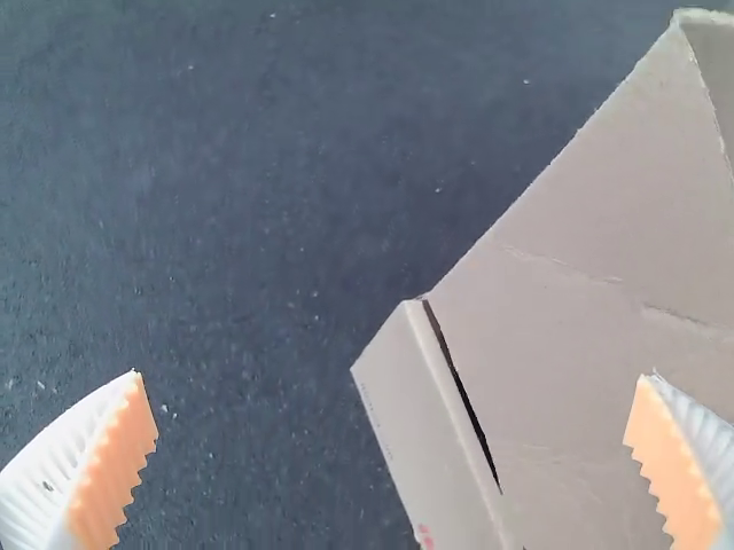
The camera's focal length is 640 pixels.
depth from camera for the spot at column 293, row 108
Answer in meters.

Around 0.309 meters.

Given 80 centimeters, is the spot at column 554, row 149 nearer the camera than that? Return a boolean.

True

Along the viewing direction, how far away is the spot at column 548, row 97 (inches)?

It's roughly 14.1 inches from the lens.

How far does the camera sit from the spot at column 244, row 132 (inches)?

That's 11.7 inches.

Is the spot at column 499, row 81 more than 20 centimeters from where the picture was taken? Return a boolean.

True

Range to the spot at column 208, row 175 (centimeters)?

Looks like 28.3 centimeters.

